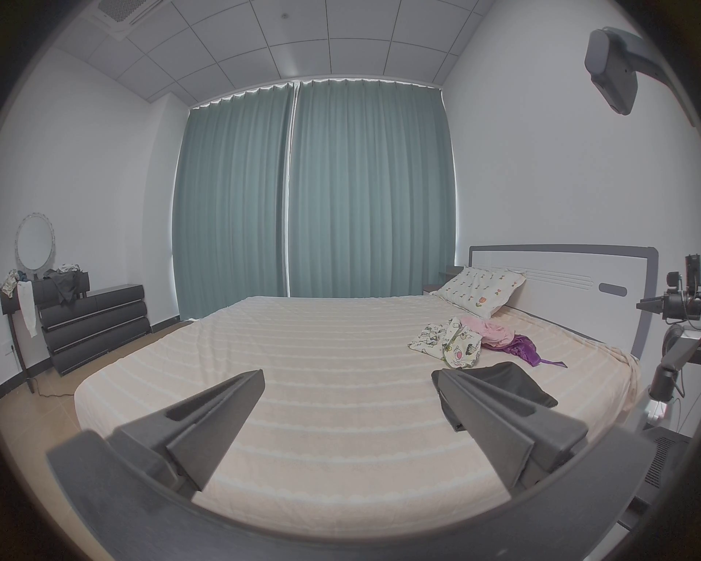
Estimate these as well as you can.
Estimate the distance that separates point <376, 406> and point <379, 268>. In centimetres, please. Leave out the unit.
159

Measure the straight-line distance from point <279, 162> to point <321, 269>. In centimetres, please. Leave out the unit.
123

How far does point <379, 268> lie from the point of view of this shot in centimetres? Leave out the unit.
192

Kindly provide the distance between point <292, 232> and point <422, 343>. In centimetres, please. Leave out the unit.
162

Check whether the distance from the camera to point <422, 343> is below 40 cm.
no

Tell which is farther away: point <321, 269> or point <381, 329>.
point <321, 269>

